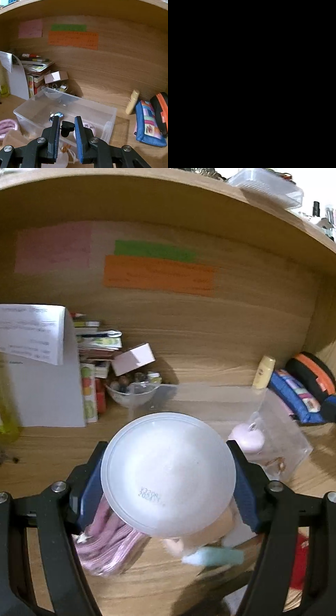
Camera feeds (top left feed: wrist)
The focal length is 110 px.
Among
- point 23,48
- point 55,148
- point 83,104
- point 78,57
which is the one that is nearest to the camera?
point 55,148

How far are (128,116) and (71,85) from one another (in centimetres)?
27.6

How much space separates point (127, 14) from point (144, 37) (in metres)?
0.11

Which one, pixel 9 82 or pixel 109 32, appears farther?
pixel 9 82

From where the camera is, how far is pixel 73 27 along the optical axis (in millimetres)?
361

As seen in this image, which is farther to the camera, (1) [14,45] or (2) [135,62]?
(1) [14,45]

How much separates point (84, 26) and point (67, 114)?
32.1cm

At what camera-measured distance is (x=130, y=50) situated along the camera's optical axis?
0.35 metres

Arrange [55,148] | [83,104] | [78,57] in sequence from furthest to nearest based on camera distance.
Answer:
[78,57]
[83,104]
[55,148]

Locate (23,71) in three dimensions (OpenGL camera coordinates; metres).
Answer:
(-0.214, 0.049, -0.342)

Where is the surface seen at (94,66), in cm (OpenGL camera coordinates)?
(4.1, 6.7, -40.8)

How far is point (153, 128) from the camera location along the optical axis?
0.26 m

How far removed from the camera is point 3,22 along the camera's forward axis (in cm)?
36.2

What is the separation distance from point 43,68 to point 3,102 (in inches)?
9.42

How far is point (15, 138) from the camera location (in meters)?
0.18

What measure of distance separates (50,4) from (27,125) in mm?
337

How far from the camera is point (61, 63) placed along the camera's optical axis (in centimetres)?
43.7

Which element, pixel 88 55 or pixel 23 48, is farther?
pixel 23 48

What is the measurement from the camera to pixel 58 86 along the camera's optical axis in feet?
1.35

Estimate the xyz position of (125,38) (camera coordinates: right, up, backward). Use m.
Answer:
(0.148, 0.159, -0.333)

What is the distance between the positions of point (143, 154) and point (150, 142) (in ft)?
0.15

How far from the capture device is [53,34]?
0.39 metres

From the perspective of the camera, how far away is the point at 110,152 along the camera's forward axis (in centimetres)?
6.4
